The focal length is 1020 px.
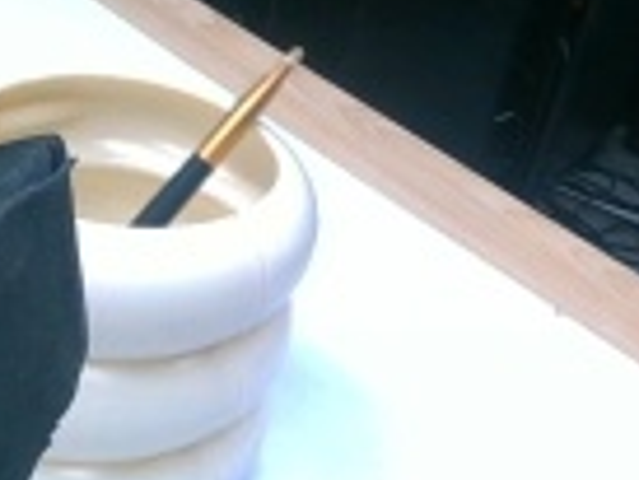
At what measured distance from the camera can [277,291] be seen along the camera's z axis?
0.256 meters

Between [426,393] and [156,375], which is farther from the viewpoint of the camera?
[426,393]

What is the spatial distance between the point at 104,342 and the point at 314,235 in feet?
0.198

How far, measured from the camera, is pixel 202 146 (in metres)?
0.265

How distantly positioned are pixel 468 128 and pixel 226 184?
1.479 m

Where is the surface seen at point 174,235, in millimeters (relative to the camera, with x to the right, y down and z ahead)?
(-32, -2, 235)

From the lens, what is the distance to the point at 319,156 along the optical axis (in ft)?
1.627

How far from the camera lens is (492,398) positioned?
37.0 centimetres

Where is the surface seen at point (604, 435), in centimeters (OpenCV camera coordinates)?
(10.3, 7.0, 36.7)

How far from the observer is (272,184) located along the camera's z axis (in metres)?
0.270

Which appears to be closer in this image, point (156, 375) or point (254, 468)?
point (156, 375)

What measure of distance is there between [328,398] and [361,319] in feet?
0.161

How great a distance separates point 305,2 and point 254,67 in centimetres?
109.0

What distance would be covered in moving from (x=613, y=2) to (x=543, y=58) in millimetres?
162

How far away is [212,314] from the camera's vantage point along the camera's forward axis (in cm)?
24.3

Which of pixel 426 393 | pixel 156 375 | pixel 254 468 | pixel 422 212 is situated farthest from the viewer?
pixel 422 212

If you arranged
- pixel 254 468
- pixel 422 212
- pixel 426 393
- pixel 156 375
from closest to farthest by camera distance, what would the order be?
pixel 156 375 → pixel 254 468 → pixel 426 393 → pixel 422 212

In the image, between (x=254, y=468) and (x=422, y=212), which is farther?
(x=422, y=212)

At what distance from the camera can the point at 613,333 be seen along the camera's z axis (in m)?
0.454

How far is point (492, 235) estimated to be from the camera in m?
0.503

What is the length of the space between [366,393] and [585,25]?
1.357 m

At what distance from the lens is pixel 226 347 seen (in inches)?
10.17

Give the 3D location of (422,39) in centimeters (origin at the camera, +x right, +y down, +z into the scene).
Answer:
(17.8, -34.5, 171.1)
